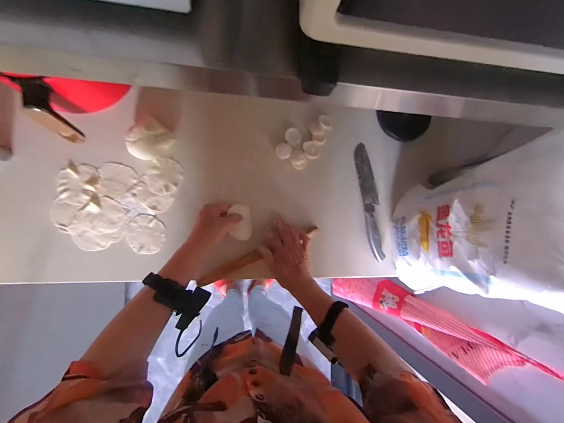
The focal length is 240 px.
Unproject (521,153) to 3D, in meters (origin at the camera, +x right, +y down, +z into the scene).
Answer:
(0.352, -0.086, 0.348)

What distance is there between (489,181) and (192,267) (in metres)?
0.516

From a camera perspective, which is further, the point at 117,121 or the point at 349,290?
the point at 349,290

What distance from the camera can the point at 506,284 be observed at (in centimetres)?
32.4

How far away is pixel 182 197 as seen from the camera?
1.801ft

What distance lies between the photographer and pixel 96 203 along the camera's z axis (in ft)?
1.663

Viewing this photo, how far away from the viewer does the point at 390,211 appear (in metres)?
0.620

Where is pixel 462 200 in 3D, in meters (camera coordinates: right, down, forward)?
(0.307, -0.018, 0.404)

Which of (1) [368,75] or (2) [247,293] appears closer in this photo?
(1) [368,75]

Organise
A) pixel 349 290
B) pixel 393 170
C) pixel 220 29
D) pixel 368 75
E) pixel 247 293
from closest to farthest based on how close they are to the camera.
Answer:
pixel 220 29 < pixel 368 75 < pixel 393 170 < pixel 349 290 < pixel 247 293

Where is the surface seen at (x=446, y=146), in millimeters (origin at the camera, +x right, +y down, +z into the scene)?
(431, -171, 622)

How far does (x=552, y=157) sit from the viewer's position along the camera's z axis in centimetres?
31.0

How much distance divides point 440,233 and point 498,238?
0.103 meters

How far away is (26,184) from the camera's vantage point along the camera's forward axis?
0.507 metres

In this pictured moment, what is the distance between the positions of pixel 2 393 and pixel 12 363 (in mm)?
59

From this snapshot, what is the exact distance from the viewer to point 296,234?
53.9 cm

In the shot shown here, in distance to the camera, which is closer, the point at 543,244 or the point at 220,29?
the point at 543,244

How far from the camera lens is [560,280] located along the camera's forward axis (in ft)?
0.866

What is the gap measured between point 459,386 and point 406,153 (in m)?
0.616

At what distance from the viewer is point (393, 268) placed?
24.24 inches

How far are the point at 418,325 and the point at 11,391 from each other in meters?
1.012

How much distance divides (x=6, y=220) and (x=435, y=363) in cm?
108.2

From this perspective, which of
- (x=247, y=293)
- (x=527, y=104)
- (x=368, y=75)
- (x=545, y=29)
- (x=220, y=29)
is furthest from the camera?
(x=247, y=293)
